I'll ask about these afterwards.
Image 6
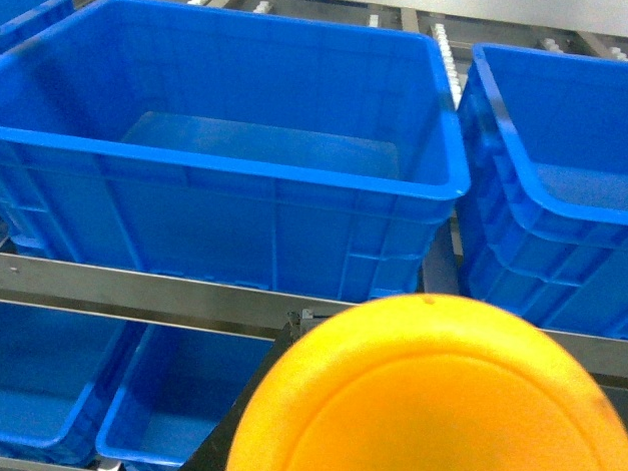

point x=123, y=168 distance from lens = 11.8 inches
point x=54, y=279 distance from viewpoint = 16.3 inches
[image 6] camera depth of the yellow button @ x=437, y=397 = 2.7 inches
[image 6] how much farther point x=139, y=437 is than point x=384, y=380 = 26.7 inches
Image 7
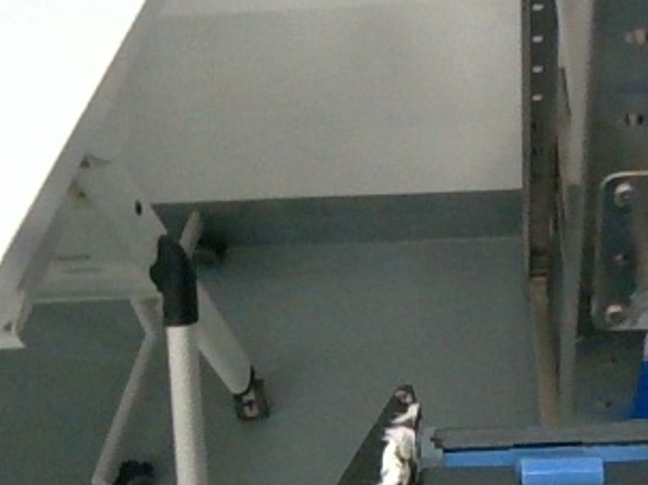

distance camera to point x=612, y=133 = 17.3 inches
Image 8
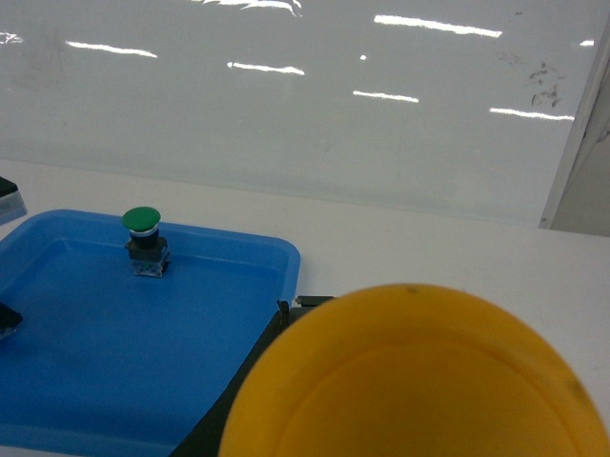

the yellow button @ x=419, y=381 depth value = 2.5 inches
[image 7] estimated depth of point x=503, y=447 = 3.5 inches
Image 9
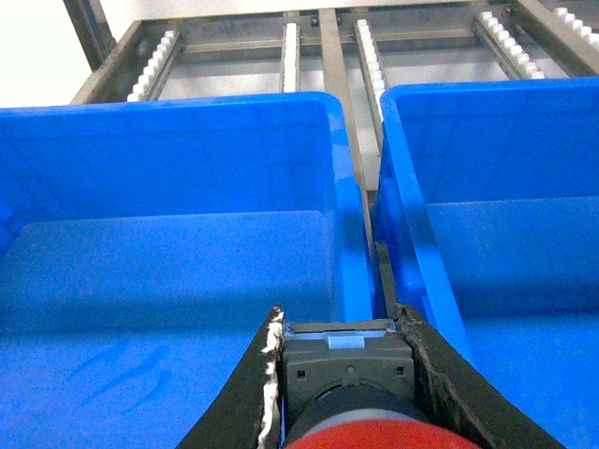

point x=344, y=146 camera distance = 12.3 inches
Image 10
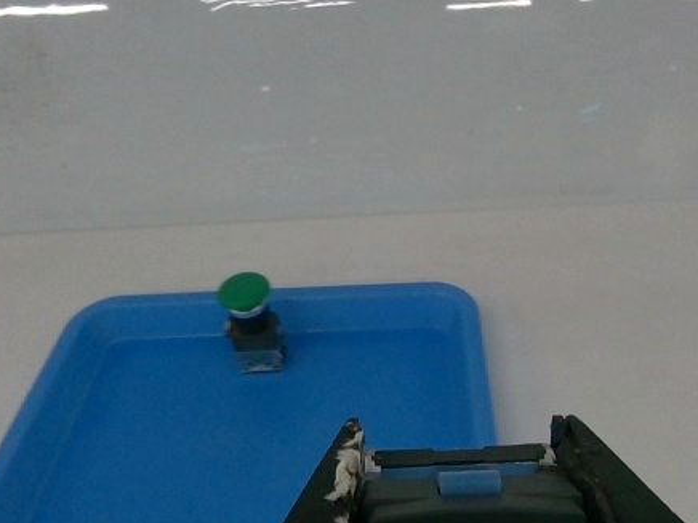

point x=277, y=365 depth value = 19.3 inches
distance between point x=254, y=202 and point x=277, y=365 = 9.9 inches
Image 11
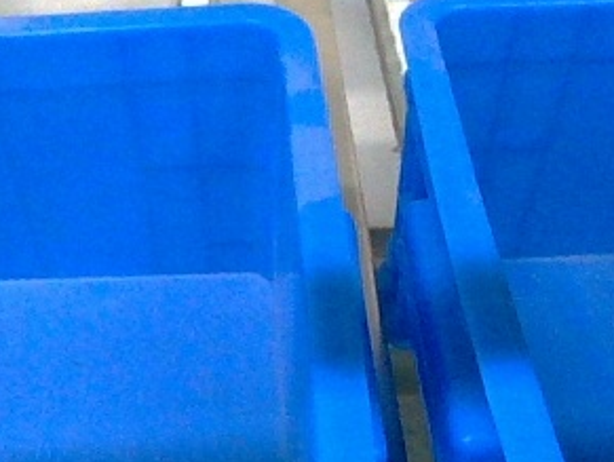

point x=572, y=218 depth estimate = 18.2 inches
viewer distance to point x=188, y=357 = 16.8 inches
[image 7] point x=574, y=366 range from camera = 22.2 inches
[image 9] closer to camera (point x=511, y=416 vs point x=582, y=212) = point x=511, y=416
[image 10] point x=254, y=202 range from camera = 27.3 inches
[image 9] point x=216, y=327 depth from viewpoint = 15.0 inches
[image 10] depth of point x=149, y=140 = 26.7 inches
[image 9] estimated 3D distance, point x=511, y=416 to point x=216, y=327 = 13.7 inches
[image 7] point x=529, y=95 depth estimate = 43.5 inches
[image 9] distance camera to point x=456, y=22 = 35.5 inches
